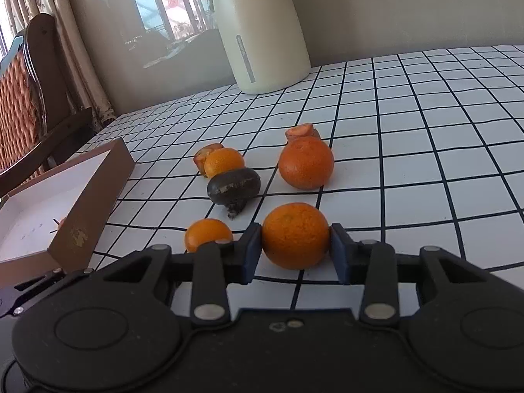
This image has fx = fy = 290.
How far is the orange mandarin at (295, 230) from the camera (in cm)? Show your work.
True span ~ 3.1 cm
Endpoints: (295, 202), (295, 269)
Apparent span = 269 - 202 = 67 px
Depth = focal length * true span / apparent span = 290 * 3.1 / 67 = 13.4 cm
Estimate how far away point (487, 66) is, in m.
0.341
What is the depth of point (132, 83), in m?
0.670
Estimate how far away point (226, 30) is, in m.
0.418
